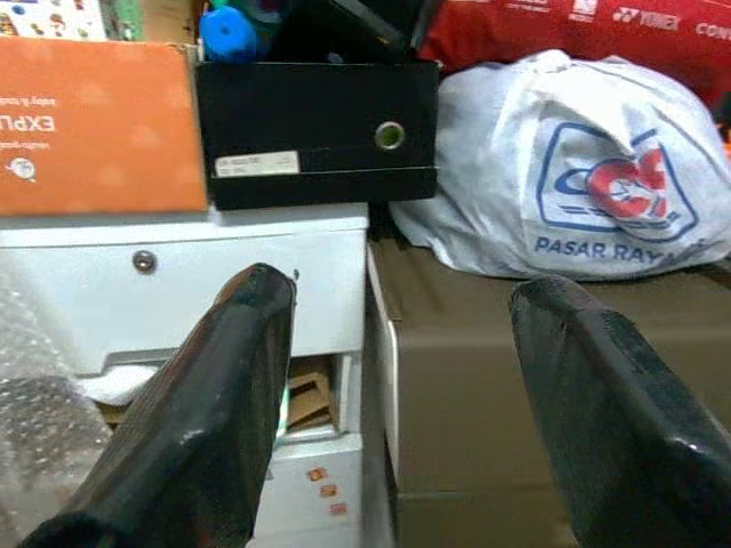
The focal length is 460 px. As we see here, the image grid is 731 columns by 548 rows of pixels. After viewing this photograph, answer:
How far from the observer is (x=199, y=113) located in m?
0.387

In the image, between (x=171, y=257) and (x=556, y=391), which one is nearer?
(x=556, y=391)

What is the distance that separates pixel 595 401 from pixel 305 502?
0.643 m

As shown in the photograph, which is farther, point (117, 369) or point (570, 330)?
point (117, 369)

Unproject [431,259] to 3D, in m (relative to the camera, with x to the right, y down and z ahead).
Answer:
(0.072, -0.011, 0.494)

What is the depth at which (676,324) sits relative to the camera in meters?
0.351

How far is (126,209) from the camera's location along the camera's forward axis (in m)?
0.413

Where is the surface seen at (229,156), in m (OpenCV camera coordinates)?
(-0.118, -0.099, 0.404)

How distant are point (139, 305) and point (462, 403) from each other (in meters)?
0.328

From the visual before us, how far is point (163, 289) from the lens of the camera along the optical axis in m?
0.461

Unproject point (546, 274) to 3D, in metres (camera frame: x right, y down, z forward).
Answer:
(0.177, 0.004, 0.447)

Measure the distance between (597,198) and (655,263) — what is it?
87 millimetres

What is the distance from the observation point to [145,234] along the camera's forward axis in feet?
1.421

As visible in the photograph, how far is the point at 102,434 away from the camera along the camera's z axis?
0.454 metres

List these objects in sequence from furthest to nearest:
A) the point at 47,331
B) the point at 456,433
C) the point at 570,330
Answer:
the point at 47,331 → the point at 456,433 → the point at 570,330

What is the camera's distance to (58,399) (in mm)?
442

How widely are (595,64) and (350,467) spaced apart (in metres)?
0.551

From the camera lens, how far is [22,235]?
0.412 meters

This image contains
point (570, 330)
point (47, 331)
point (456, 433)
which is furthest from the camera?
point (47, 331)

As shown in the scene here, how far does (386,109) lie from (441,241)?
15.7 cm

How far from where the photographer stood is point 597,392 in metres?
0.065

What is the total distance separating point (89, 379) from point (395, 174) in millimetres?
380
